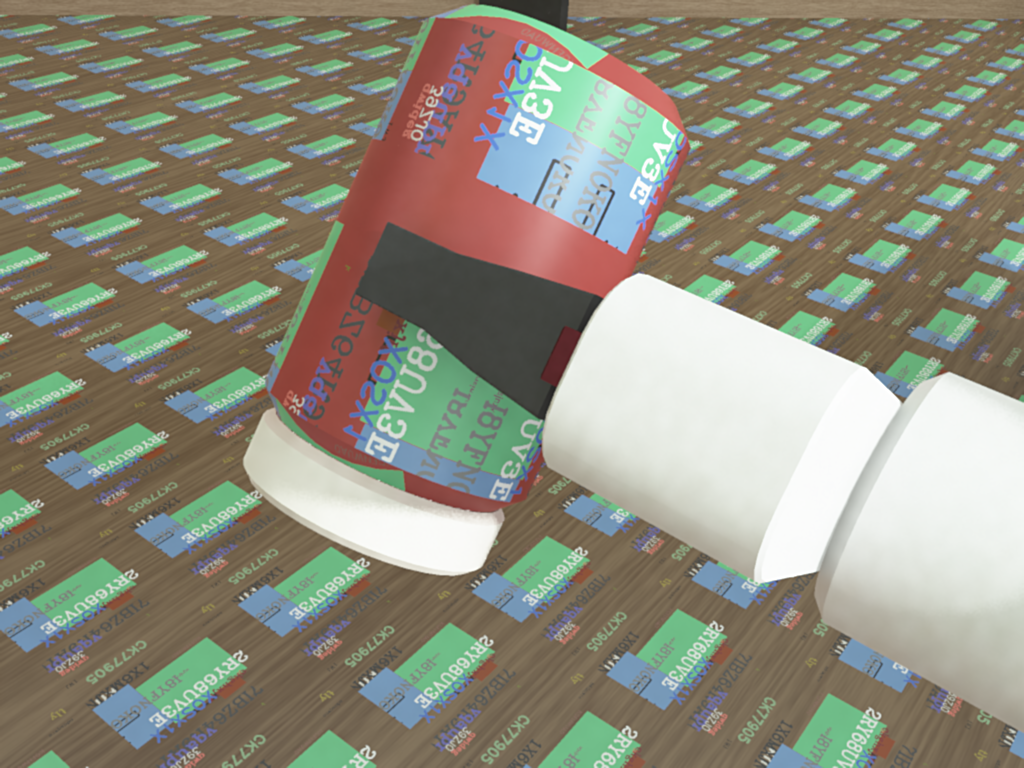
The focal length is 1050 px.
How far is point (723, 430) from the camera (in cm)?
13.6
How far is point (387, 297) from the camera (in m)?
0.195
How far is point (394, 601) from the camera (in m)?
1.176
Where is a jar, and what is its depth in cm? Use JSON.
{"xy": [489, 184], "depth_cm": 20.1}
